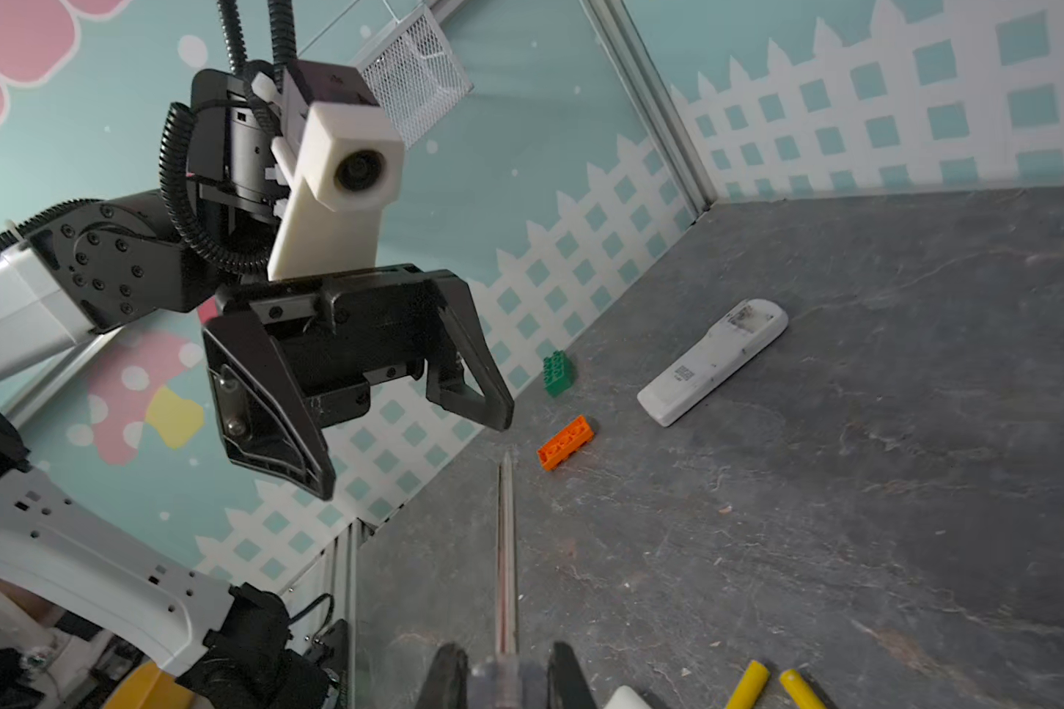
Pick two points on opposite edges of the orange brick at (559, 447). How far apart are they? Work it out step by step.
Real span: about 6.5 cm
Opposite edges: (540, 463), (588, 425)
Apparent span = sqrt((588 - 540)^2 + (463 - 425)^2) = 61 px
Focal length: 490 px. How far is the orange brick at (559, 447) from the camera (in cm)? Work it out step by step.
Distance = focal length * real span / apparent span = 490 * 6.5 / 61 = 52.2 cm
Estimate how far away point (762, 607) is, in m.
0.301
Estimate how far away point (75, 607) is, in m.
0.387
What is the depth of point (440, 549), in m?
0.575
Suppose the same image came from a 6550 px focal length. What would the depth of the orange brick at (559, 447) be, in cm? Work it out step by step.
Distance = focal length * real span / apparent span = 6550 * 6.5 / 61 = 698.0 cm
